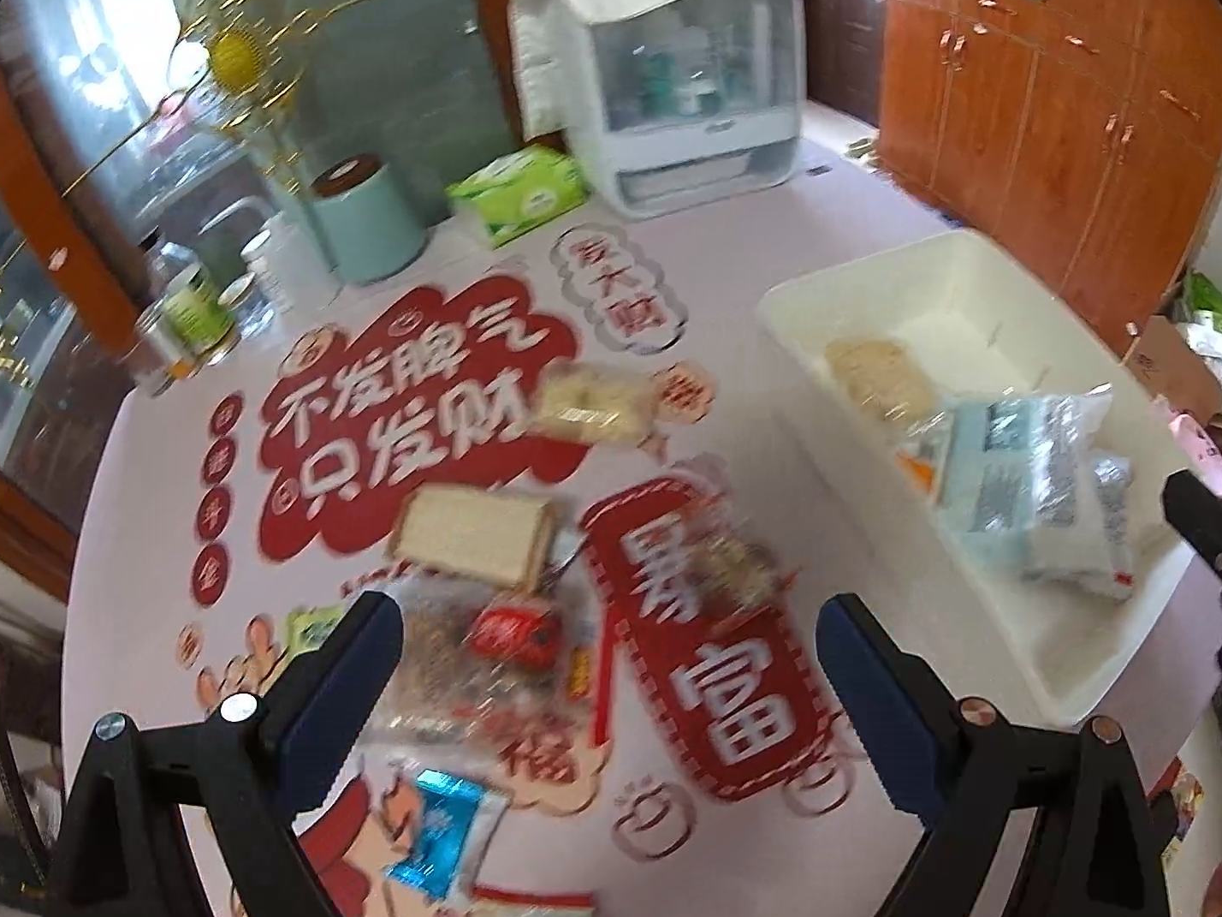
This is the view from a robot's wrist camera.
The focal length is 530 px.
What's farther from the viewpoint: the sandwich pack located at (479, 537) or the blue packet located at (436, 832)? the sandwich pack
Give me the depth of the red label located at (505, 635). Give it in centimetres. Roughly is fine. 25 cm
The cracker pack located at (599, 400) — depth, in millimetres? 349 mm
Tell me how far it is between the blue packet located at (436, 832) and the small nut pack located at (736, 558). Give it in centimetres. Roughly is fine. 22 cm
